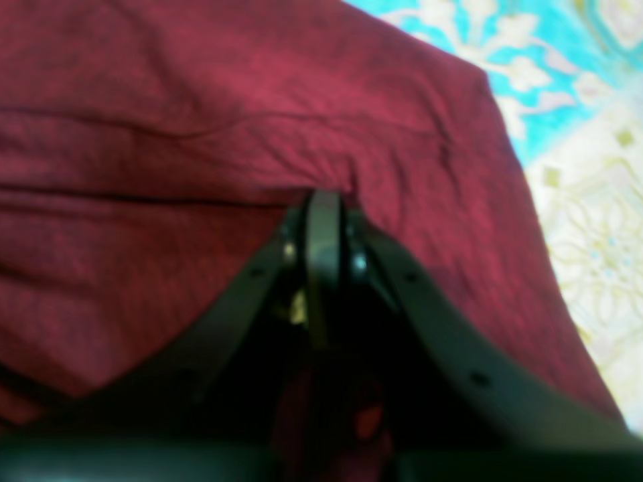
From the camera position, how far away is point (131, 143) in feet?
0.359

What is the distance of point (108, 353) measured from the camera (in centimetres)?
10.3

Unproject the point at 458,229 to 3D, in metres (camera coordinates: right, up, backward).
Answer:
(0.044, 0.004, -0.117)

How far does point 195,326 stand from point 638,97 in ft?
0.571

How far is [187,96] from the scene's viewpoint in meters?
0.112

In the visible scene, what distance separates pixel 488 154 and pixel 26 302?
0.488 ft

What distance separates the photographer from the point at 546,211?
0.418ft

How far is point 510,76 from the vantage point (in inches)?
5.19

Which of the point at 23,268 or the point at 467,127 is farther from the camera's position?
the point at 467,127

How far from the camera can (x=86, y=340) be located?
0.103 meters

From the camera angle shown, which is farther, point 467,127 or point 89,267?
point 467,127

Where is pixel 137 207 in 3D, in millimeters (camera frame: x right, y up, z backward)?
(-54, 10, -109)

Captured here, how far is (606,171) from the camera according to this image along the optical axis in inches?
5.16

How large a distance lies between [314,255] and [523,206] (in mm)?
80

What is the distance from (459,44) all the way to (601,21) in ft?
0.199

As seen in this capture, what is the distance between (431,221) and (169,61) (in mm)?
96

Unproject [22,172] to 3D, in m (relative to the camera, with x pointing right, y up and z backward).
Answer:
(-0.084, 0.019, -0.105)

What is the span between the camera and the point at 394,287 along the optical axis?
0.252 ft

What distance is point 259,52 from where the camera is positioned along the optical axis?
12.3 centimetres

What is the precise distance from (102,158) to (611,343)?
0.176 m
